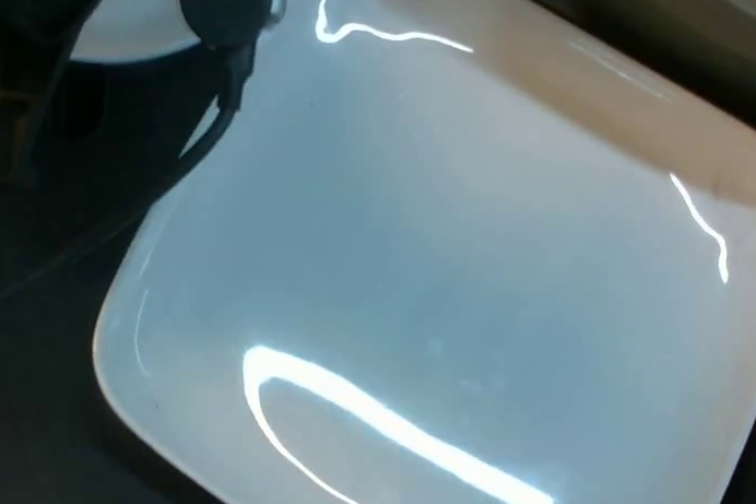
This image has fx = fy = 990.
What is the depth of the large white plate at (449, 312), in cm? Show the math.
Physical size ≈ 24.0 cm
Opposite edges: (209, 157), (736, 461)
Apparent size = √((736 − 209)² + (461 − 157)²) = 608 px
Depth = focal length × physical size ÷ apparent size = 990 × 24.0 ÷ 608 = 39.1 cm
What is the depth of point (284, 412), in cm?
38.1
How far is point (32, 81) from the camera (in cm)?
30.6
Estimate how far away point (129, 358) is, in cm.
36.9
